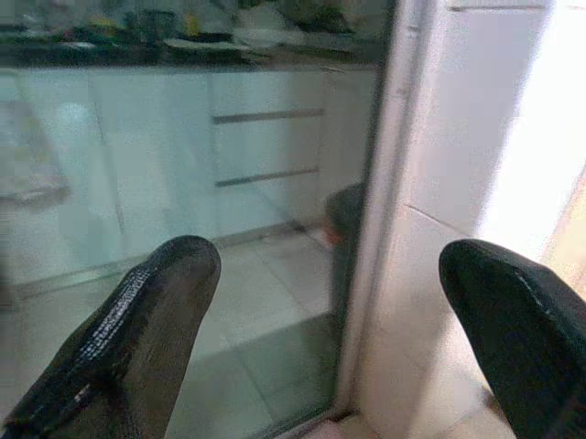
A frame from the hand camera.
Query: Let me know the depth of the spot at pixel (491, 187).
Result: Maybe 49.3 cm.
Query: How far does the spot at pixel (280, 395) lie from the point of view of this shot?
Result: It's roughly 83.6 cm from the lens.
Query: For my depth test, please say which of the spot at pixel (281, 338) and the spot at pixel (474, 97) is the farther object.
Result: The spot at pixel (281, 338) is farther.
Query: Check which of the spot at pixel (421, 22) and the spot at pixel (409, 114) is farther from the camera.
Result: The spot at pixel (409, 114) lies farther out.
